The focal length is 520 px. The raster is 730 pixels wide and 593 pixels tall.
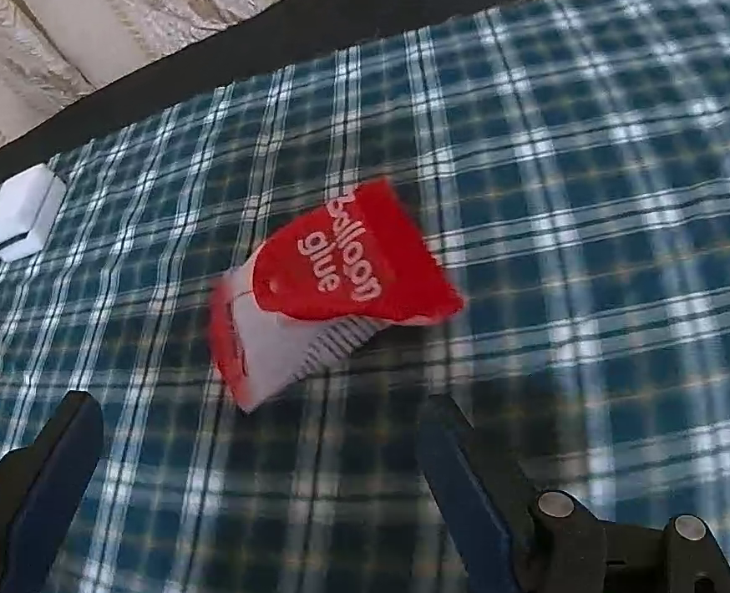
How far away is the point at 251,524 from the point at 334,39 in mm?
241

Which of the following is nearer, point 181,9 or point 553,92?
point 553,92

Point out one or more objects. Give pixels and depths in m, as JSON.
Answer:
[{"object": "plaid-clothed bench", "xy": [631, 281], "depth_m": 0.142}, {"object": "flat red-and-white balloon-glue packet", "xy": [322, 289], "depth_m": 0.151}]

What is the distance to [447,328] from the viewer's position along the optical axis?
0.157 m

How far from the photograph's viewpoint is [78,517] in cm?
16.0

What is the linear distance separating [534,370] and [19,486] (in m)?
0.128

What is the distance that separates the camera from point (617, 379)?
5.14 inches

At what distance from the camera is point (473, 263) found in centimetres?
16.5

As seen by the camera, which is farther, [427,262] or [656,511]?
[427,262]

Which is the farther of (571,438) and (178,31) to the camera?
(178,31)

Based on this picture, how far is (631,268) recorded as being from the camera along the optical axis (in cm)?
14.4

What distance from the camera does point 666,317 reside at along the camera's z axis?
133mm

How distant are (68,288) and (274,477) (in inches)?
6.26

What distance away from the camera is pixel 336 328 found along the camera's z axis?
14.7 centimetres

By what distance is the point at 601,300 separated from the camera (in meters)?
0.143

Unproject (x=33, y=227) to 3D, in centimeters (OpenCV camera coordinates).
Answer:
(-19.1, -3.9, 25.3)

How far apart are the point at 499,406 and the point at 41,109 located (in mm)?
409

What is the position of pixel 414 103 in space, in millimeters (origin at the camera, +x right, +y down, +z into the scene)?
(24, -82, 213)
